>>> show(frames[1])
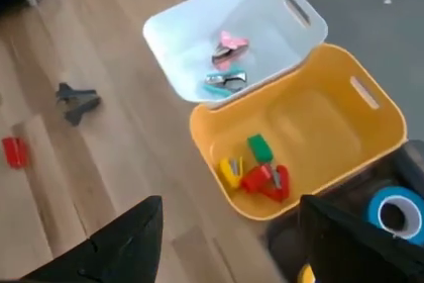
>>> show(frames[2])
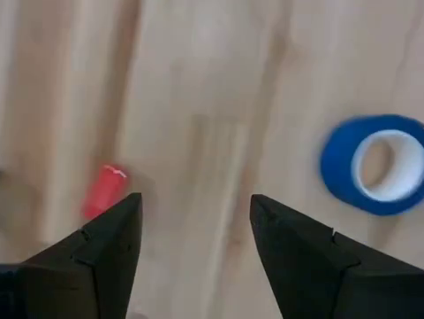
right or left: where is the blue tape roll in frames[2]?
right
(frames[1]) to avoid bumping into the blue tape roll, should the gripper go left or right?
left
